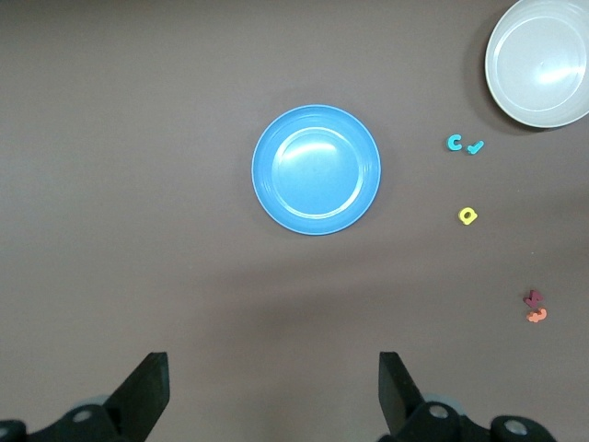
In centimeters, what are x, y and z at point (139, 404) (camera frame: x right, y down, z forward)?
(-5.5, 6.2, 12.3)

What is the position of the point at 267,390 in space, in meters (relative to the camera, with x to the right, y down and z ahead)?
(-0.052, 0.288, 0.617)

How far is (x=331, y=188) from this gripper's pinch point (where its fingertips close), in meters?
0.426

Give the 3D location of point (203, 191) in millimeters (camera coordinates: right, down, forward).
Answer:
(-151, -55, 574)

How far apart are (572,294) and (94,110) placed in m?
0.841

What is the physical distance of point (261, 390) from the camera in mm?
617

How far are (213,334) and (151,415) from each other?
493 mm

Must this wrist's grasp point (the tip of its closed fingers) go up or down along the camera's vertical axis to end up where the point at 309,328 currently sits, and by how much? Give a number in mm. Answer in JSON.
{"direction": "down", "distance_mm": 112}

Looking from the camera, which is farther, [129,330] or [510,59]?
[129,330]

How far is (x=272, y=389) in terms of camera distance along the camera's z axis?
2.023ft

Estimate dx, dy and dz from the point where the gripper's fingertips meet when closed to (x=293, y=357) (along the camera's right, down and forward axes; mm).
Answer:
(3, 165, 445)

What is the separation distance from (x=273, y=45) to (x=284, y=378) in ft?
1.787

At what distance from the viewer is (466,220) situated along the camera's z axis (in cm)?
57.9

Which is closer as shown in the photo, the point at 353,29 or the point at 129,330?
the point at 353,29

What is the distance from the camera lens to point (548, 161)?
0.570 metres

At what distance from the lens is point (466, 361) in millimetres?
611

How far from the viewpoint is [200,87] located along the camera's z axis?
55.4 centimetres

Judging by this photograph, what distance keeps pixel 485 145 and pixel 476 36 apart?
166 millimetres

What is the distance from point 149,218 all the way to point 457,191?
0.503m

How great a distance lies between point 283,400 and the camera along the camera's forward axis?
619mm

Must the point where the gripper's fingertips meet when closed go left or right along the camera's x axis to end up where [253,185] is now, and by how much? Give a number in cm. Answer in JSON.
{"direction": "left", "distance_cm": 5.7}

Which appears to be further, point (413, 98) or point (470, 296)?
point (470, 296)

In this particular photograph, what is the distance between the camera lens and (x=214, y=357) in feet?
1.999

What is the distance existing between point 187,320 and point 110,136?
1.063 feet

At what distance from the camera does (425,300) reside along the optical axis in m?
0.597
